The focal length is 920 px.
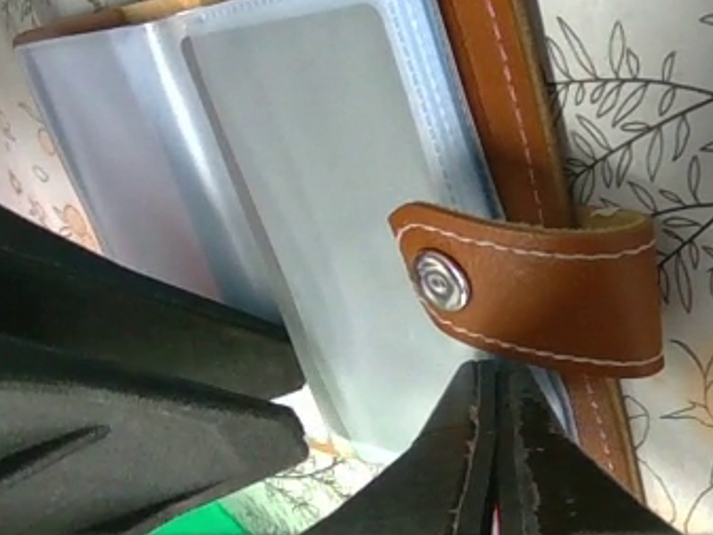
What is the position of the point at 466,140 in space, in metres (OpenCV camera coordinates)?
(0.016, -0.018, 0.132)

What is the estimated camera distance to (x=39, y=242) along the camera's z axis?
7.50 inches

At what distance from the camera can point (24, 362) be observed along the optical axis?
16.4 centimetres

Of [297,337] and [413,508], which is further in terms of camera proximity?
[297,337]

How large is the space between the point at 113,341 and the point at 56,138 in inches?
2.89

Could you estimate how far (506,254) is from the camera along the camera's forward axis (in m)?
0.12

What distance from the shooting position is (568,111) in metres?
0.12

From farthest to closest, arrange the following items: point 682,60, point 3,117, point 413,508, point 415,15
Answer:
1. point 3,117
2. point 415,15
3. point 682,60
4. point 413,508

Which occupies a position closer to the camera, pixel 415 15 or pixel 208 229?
pixel 415 15

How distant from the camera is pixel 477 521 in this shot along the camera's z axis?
0.273 feet

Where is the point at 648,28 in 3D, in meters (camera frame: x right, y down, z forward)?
(0.036, -0.029, 0.107)

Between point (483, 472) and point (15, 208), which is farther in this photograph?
point (15, 208)

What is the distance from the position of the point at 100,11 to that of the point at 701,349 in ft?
0.49

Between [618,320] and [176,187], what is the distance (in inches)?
4.66

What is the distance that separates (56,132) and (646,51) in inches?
6.79

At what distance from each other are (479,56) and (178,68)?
3.16 inches

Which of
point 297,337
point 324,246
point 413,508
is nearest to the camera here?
point 413,508

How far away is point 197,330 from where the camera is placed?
19.3 centimetres

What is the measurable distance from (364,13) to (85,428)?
0.288 ft

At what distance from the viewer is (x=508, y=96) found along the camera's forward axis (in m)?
0.12

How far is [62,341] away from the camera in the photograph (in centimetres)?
19.3

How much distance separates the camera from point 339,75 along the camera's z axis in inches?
5.86

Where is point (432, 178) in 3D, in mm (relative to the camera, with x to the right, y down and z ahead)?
(12, -14, 140)
